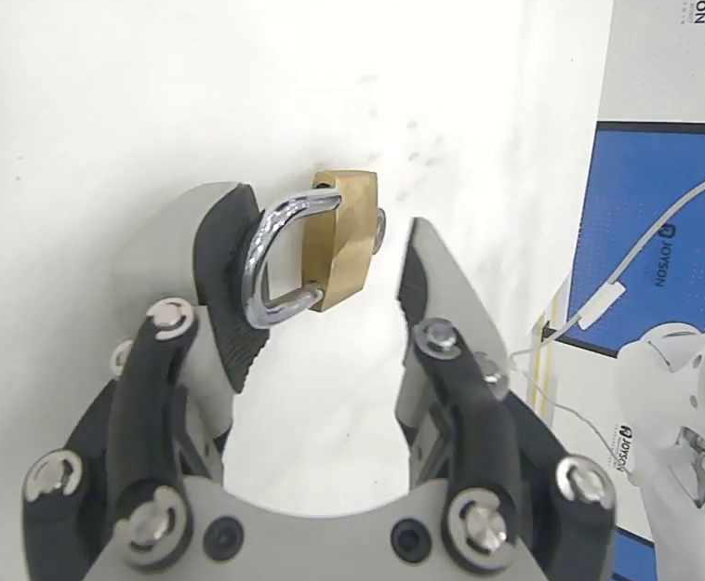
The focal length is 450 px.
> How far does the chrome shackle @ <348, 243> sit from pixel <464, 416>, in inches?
3.1
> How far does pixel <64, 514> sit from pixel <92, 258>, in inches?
2.1
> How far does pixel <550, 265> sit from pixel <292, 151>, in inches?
16.5
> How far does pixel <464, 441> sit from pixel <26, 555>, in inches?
2.7
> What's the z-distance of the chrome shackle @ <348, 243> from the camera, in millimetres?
147
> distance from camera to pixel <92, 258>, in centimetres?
9.9
